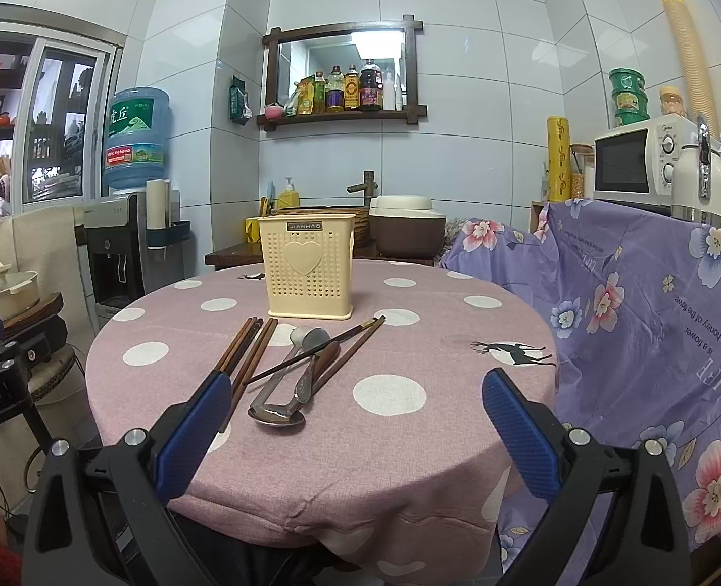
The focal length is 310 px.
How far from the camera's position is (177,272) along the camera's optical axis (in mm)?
1091

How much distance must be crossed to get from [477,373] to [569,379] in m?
0.598

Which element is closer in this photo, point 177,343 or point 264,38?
point 177,343

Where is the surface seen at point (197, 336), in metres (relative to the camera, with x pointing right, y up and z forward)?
(-0.238, -0.065, 0.408)

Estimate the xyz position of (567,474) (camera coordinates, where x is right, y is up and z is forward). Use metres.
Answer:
(0.051, -0.045, 0.054)

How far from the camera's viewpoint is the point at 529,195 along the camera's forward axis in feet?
4.043

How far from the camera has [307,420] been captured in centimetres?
25.5

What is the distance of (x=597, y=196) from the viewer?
0.810 metres

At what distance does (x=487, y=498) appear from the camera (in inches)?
8.09

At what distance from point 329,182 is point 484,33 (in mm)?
1102

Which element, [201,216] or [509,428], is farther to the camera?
[201,216]

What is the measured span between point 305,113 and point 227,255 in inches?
28.08

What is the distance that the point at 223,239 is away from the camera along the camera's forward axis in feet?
3.801

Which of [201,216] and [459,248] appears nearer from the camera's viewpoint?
[459,248]

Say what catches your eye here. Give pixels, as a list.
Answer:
- purple floral cloth (660,320)
- microwave (634,161)

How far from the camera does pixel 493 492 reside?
0.207 m

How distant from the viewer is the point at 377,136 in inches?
49.73

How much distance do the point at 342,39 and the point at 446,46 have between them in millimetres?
498
